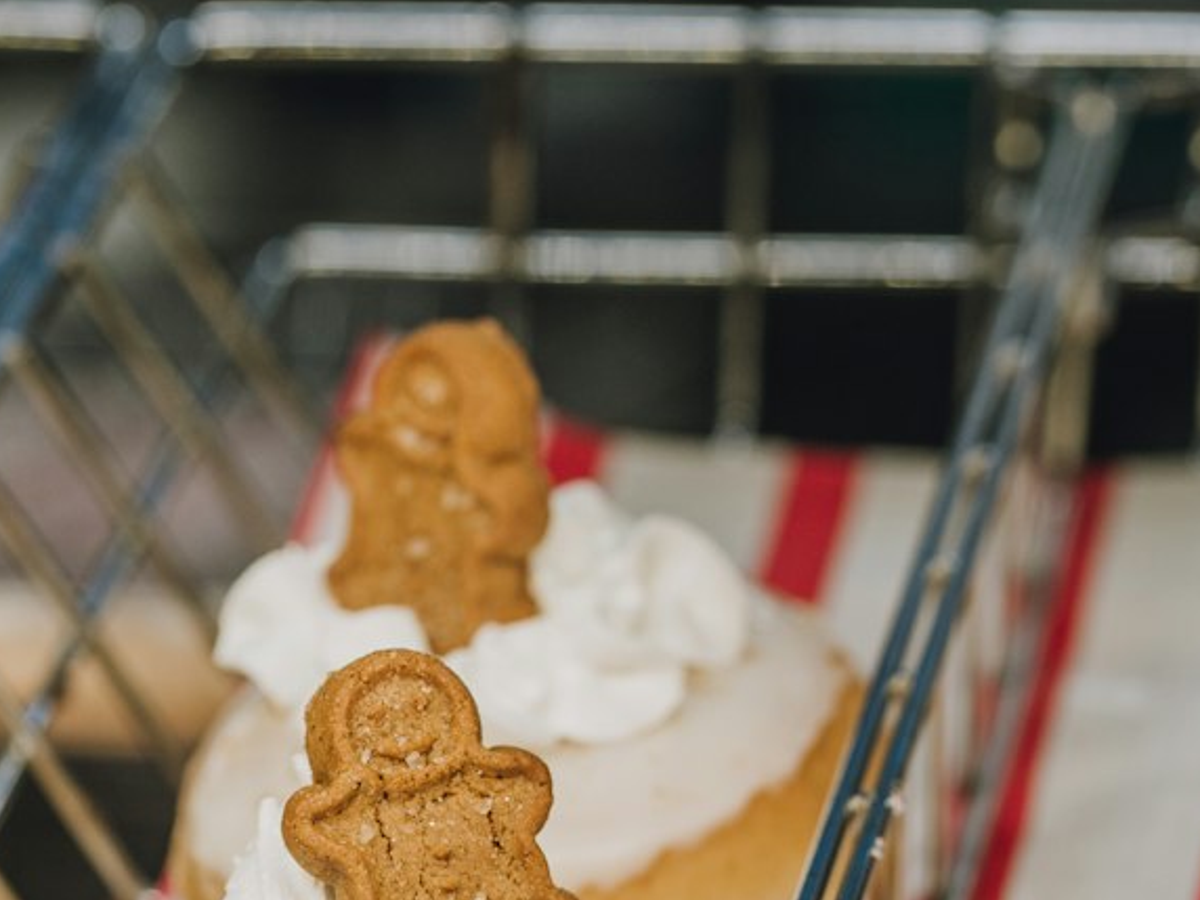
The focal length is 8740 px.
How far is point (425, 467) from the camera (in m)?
1.037
